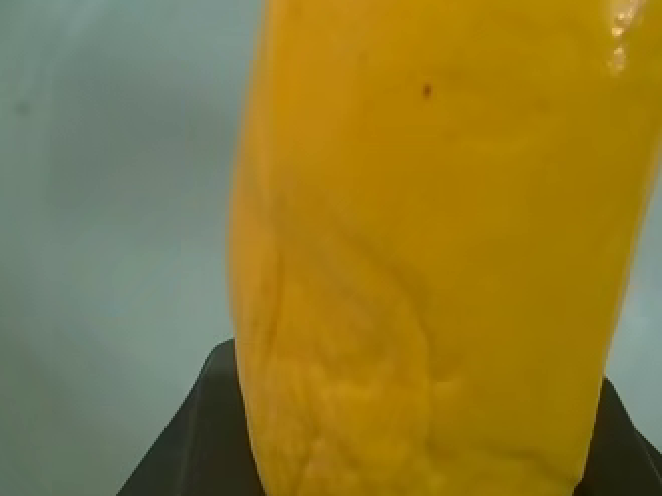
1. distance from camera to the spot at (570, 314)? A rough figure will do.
2 inches
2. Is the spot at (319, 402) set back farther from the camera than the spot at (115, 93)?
Nope
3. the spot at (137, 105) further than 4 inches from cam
Yep
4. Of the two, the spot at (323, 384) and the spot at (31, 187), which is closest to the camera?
The spot at (323, 384)
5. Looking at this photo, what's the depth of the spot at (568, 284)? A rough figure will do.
2 inches
